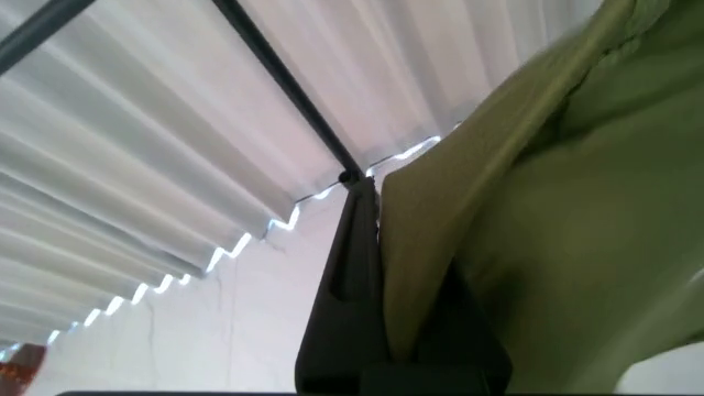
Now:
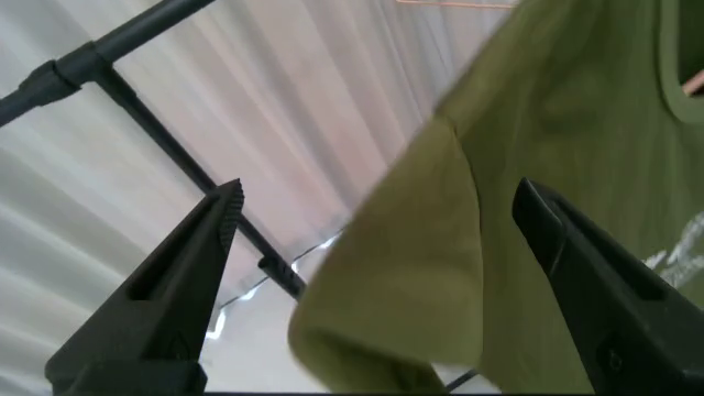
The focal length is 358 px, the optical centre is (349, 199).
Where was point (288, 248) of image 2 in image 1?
[365, 154]
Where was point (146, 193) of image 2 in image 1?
[231, 84]
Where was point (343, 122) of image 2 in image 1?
[444, 18]
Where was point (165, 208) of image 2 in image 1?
[249, 102]
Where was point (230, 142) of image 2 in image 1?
[316, 34]
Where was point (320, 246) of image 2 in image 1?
[397, 156]
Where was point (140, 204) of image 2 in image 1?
[225, 95]
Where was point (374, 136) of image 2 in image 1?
[478, 38]
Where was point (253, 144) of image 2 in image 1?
[340, 38]
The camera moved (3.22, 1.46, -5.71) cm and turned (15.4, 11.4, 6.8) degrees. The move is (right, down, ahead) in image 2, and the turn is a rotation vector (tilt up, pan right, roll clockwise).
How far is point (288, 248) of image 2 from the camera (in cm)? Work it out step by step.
Same point in image 1: (365, 154)
Lens distortion: small
Corrected for the turn = (365, 154) rotated by (-15.4, -11.4, -6.8) degrees = (293, 254)
Shift in y = 254 − 248 = 6 px, too small to triangulate
Depth by eye ≈ 157.1 cm
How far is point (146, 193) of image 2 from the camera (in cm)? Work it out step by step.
Same point in image 1: (231, 84)
Lens distortion: small
Corrected for the turn = (231, 84) rotated by (-15.4, -11.4, -6.8) degrees = (145, 198)
Shift in y = 198 − 193 = 5 px, too small to triangulate
Depth by eye ≈ 118.2 cm
